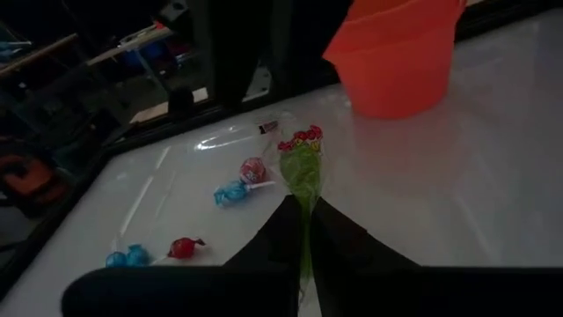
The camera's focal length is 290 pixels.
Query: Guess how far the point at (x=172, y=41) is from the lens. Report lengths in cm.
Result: approx. 315.5 cm
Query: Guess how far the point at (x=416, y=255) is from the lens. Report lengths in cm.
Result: approx. 19.5 cm
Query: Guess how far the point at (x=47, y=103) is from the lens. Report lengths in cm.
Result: approx. 263.6 cm
